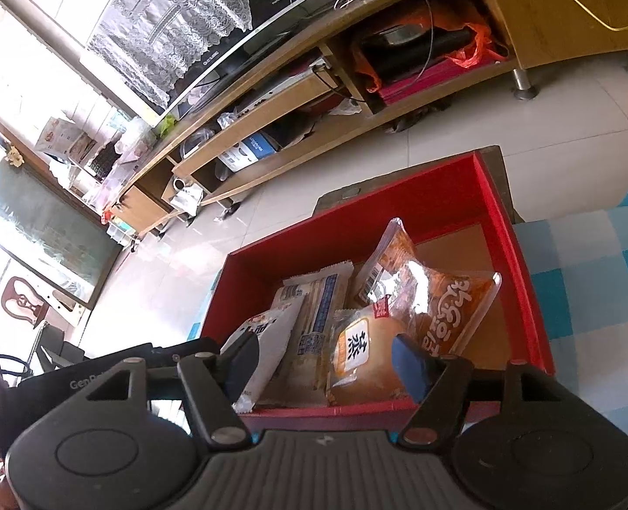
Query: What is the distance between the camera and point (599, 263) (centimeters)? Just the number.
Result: 17.0
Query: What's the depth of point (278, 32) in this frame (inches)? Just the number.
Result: 35.7
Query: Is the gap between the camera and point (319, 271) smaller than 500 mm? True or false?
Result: true
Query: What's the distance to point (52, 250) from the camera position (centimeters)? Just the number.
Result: 210.7
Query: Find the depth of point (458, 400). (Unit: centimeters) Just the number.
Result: 6.6
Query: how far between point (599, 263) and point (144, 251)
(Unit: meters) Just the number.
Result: 2.196
